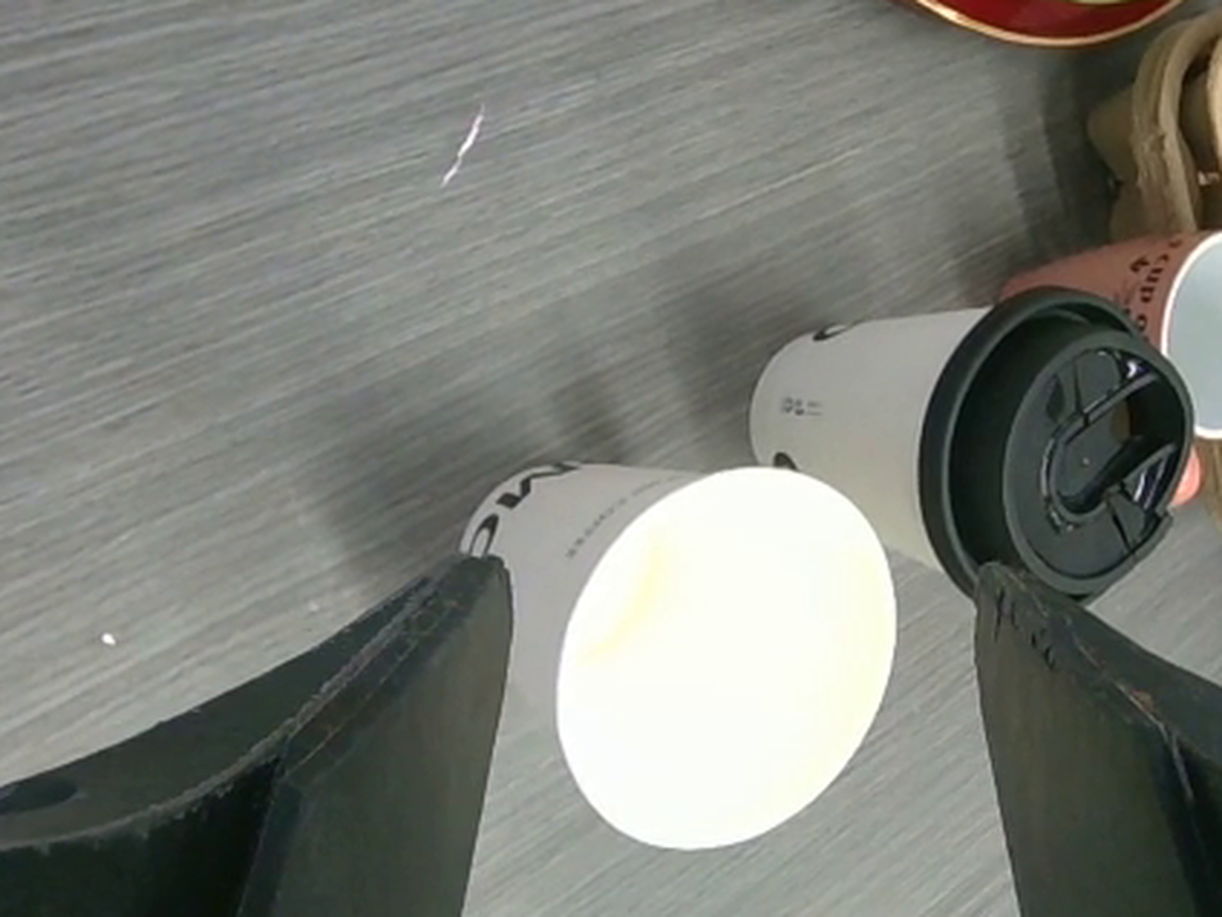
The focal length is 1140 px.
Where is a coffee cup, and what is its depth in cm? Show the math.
Pixel: (698, 615)
Edge pixels: (680, 474), (680, 849)
Apparent size = 849 − 474 = 375 px
Physical size ≈ 8.4 cm
Distance = focal length × physical size / apparent size = 1140 × 8.4 / 375 = 25.5 cm
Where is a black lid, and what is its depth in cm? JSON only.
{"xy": [1059, 436], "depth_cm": 28.8}
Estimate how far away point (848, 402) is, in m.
0.324
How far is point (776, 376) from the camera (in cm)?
37.2
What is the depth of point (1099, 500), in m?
0.300
